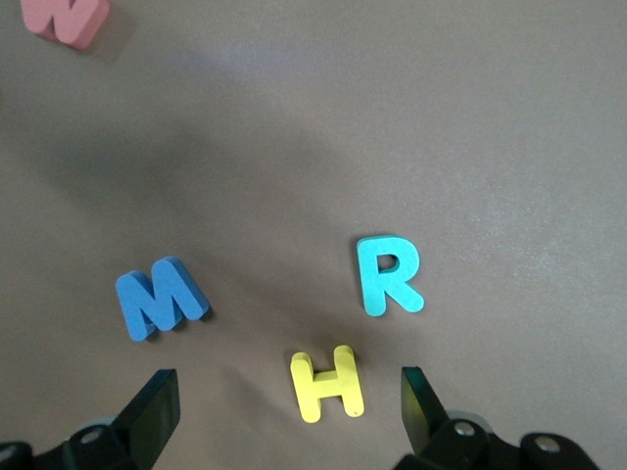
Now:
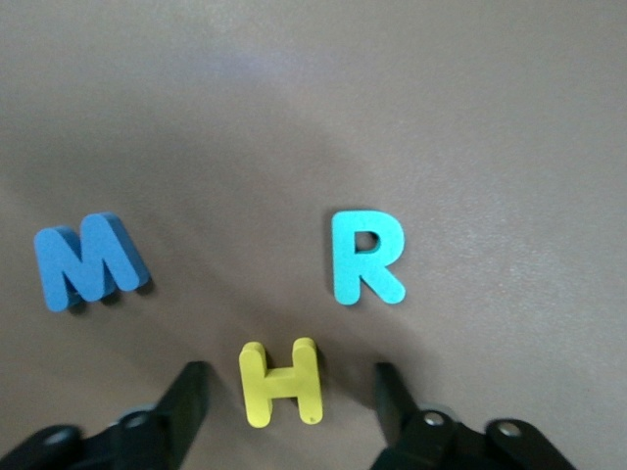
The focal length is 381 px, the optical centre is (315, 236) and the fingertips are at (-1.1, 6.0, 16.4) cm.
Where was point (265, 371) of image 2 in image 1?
[312, 376]
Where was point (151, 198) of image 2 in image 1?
[204, 241]
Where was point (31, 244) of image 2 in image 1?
[114, 288]
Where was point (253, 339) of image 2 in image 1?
[300, 349]
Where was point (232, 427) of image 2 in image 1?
[290, 423]
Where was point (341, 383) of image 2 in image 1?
[377, 380]
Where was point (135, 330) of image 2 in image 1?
[202, 350]
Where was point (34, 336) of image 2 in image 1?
[121, 362]
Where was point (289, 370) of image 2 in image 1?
[333, 373]
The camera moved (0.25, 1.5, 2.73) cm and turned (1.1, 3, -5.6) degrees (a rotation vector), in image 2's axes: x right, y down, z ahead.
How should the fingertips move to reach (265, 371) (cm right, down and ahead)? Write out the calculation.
Same point in image 1: (312, 376)
Lens distortion: small
Corrected for the turn = (312, 376) rotated by (-1.1, -3, 5.6) degrees = (278, 383)
Shift in x = 278 - 265 = 13 px
Pixels from centre = 278 - 315 = -37 px
Depth = (focal length × move right - pixels from centre × move ahead) / shift = (381 × 0.25 - (-37) × 2.73) / 13 = (95.25 - (-101.01)) / 13 = 196.26 / 13 = 15.1 cm
Right of the camera = (x - centre x) × depth / focal length = (265 - 315) × 15.1 / 381 = -2.0 cm
Down from the camera = (y - centre y) × depth / focal length = (371 - 236) × 15.1 / 381 = 5.4 cm
Offset = (right, down, depth) - fingertips = (-2.0, 5.4, 15.1) - (-1.1, 6.0, 16.4) = (-0.9, -0.6, -1.3) cm
Is that point where the fingertips would close? yes
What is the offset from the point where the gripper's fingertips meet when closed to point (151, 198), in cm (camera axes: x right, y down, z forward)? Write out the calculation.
Same point in image 1: (204, 241)
Lens distortion: small
Corrected for the turn = (204, 241) rotated by (-1.1, -3, 5.6) degrees = (182, 236)
Shift in y = 236 - 198 = 38 px
Pixels from centre = 236 - 236 = 0 px
Depth = (focal length × move down - pixels from centre × move ahead) / shift = (381 × 1.5 - 0 × 2.73) / 38 = (571.5 - 0) / 38 = 571.5 / 38 = 15.0 cm
Right of the camera = (x - centre x) × depth / focal length = (151 - 315) × 15.0 / 381 = -6.5 cm
Down from the camera = (y - centre y) × depth / focal length = (198 - 236) × 15.0 / 381 = -1.5 cm
Offset = (right, down, depth) - fingertips = (-6.5, -1.5, 15.0) - (-1.1, 6.0, 16.4) = (-5.4, -7.5, -1.4) cm
Is that point where the fingertips would close? no
